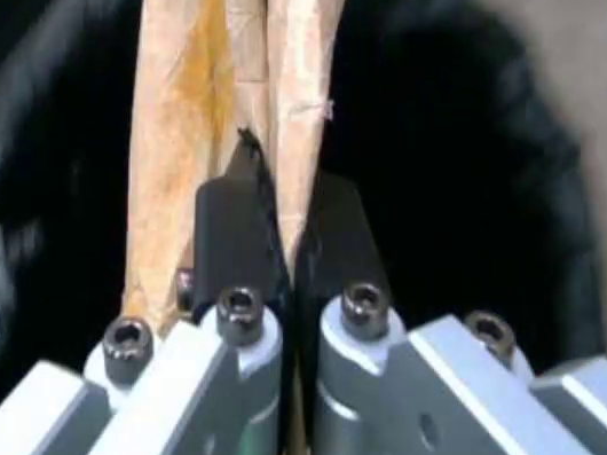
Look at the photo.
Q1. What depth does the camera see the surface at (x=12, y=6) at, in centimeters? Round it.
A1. Maybe 58 centimeters.

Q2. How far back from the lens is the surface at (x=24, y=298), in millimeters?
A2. Depth: 235 millimeters.

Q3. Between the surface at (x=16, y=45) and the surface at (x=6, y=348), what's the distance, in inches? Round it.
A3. Close to 19 inches.

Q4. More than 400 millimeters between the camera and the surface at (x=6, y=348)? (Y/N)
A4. N

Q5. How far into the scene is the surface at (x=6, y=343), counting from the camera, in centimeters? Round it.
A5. I'd estimate 23 centimeters.

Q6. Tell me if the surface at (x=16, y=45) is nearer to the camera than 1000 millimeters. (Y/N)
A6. Y

